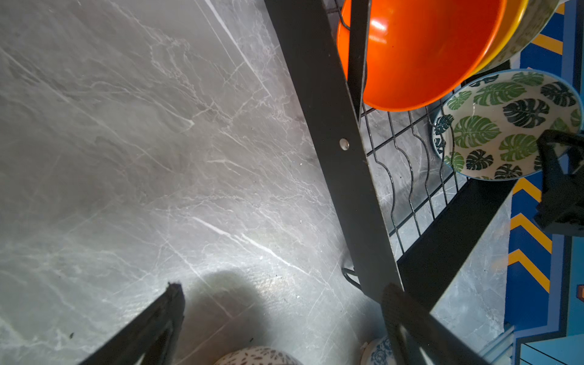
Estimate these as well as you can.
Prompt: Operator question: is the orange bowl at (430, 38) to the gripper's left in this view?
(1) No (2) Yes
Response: (1)

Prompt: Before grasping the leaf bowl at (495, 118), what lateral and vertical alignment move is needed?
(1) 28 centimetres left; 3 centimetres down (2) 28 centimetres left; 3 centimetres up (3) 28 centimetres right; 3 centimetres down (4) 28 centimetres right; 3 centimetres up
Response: (4)

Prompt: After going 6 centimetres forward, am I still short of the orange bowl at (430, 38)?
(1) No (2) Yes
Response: (2)

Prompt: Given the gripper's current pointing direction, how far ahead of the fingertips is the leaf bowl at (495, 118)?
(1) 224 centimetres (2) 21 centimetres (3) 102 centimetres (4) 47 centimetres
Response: (2)

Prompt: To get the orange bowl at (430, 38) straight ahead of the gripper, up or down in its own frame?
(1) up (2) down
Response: (1)

